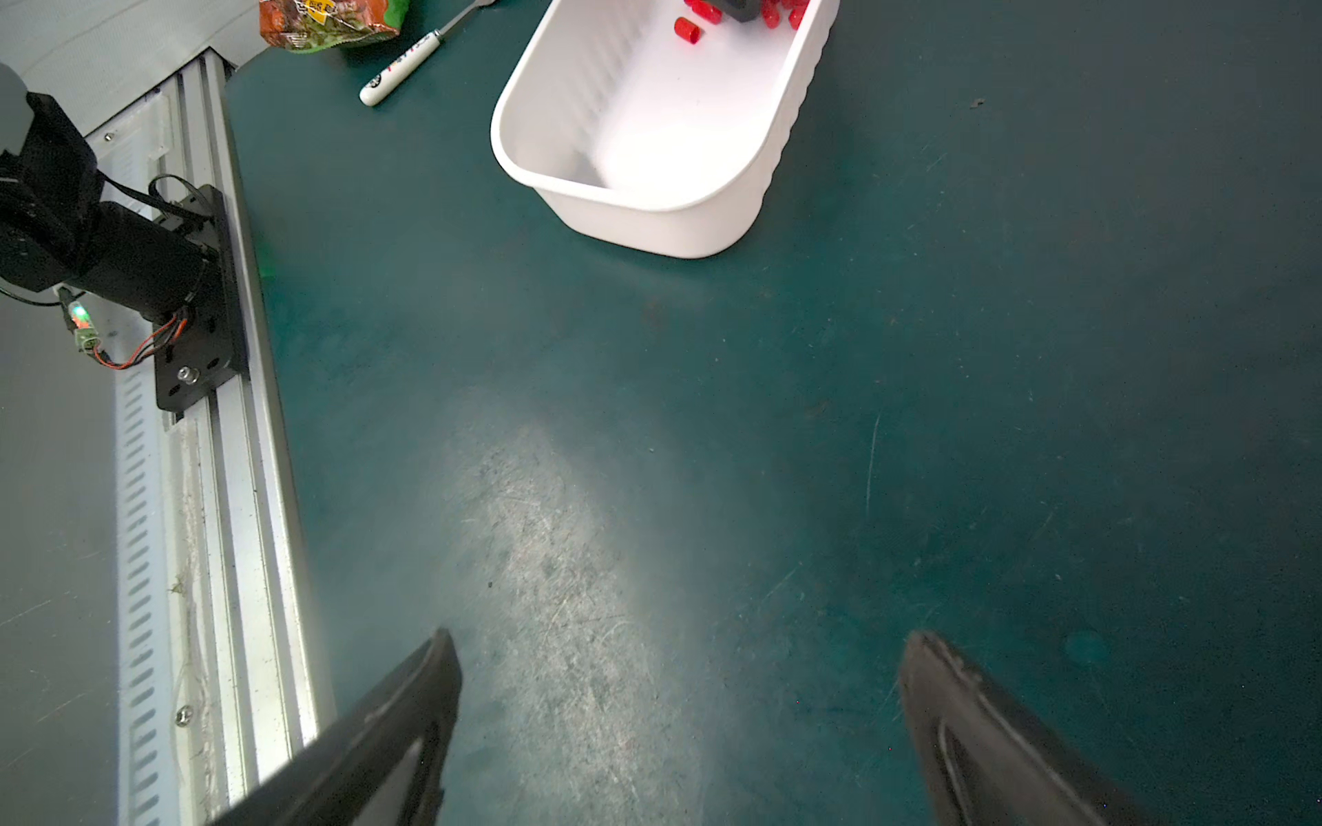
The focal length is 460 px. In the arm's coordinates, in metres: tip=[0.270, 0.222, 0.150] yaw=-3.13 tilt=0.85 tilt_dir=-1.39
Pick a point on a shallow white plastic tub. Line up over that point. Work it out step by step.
Shallow white plastic tub: pixel (640, 124)
Going straight down, the gripper lands at: (729, 628)
Error right in the picture ≈ -0.051 m
Error up in the picture ≈ 0.315 m
Picture right, in the arm's axes = (cos(yaw), sin(yaw)) = (cos(-3.13), sin(-3.13)) = (-1.000, -0.012)
Picture up, in the arm's axes = (-sin(yaw), cos(yaw)) = (0.012, -1.000)
Move = error right * picture right + error up * picture up = -0.051 * (-1.000, -0.012) + 0.315 * (0.012, -1.000) = (0.055, -0.314) m
Goal = tip + move = (0.270, 0.222) + (0.055, -0.314) = (0.325, -0.092) m
Distance to move = sqrt(0.055^2 + (-0.314)^2) = 0.319 m
Lined up before the move (within 0.02 m)? 0.319 >= 0.02, so no
